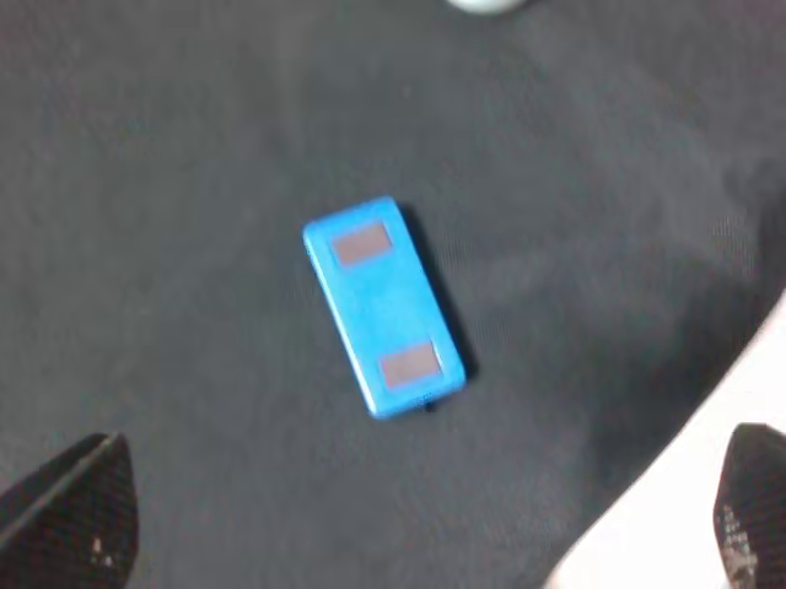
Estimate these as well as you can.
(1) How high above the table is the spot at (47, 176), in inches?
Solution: 0.0 inches.
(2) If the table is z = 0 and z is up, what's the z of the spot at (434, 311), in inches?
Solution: 0.6 inches.
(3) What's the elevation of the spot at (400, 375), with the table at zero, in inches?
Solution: 0.7 inches.
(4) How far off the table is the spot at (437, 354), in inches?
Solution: 0.6 inches.
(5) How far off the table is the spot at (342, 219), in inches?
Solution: 0.7 inches.
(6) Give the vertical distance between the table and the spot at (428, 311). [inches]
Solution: 0.6 inches.
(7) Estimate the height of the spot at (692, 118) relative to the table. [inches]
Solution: 0.0 inches.
